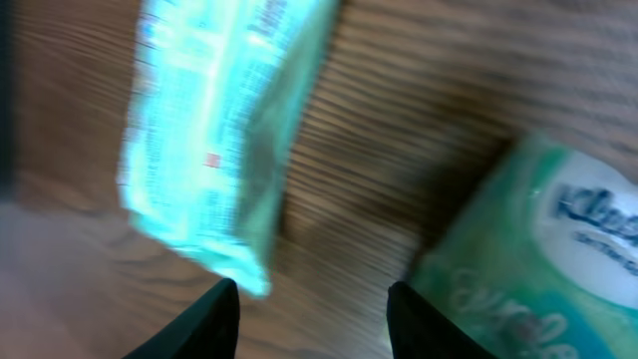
Query: How far in front of the tool tip does the teal packet at column 231, row 54 sit along the gripper's pointing direction, ignoring sideways offset? (Unit: mm)
Result: I'd say 52 mm.
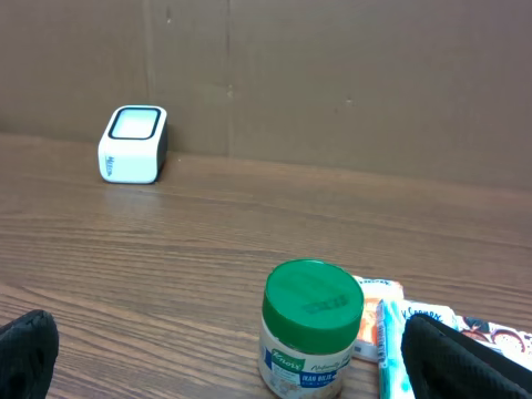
Query: How far in front of the tool tip does the green ribbed cap sit along the gripper's pointing direction, ignoring sideways offset? (Unit: mm)
Result: I'd say 108 mm.
